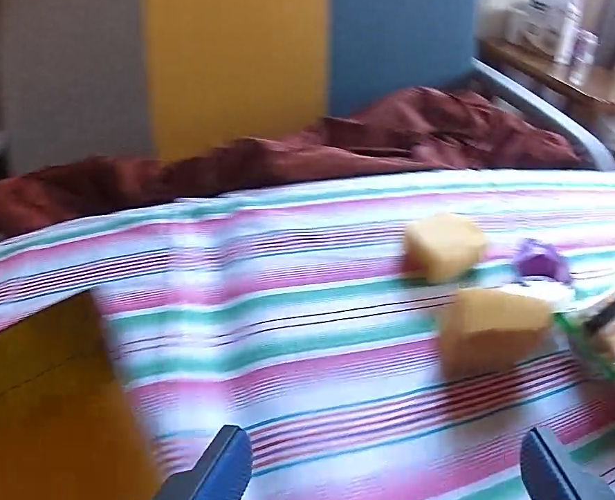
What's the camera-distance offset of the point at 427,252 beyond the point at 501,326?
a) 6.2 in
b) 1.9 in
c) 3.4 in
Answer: c
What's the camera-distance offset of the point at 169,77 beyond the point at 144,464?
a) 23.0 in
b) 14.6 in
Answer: a
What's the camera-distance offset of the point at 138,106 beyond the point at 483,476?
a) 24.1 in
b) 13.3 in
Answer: a
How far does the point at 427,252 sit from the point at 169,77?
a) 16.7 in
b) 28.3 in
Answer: b
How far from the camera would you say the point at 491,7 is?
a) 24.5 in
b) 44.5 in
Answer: b
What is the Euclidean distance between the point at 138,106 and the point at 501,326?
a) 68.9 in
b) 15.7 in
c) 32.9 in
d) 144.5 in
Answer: c
